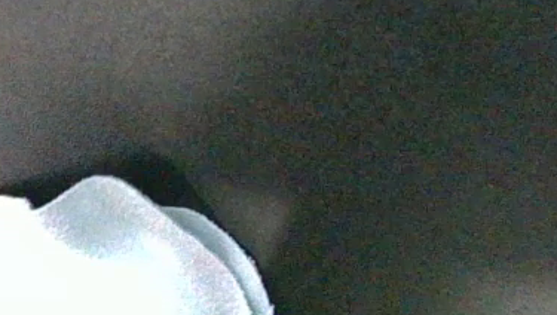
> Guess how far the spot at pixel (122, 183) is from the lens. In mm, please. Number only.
85
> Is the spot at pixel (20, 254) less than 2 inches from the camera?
No
